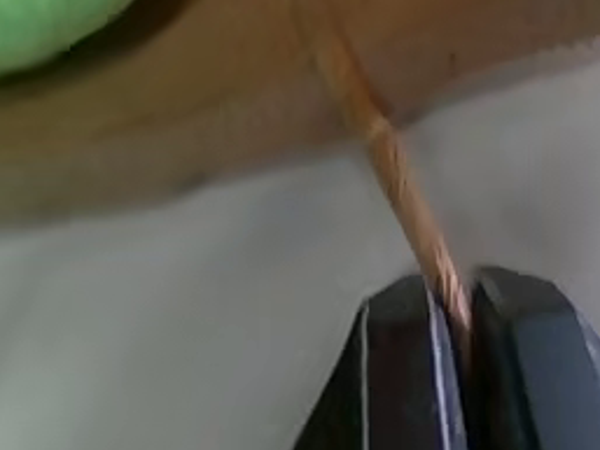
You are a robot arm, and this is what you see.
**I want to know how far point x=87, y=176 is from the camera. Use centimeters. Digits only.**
11.4

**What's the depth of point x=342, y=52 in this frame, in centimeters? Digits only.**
11.7

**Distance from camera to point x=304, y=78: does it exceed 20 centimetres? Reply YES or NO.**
NO

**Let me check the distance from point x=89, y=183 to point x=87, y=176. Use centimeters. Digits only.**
0.1

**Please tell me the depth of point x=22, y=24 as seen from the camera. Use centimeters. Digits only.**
11.6

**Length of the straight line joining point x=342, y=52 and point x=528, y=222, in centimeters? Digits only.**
3.2

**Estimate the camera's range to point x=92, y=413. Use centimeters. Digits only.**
10.6

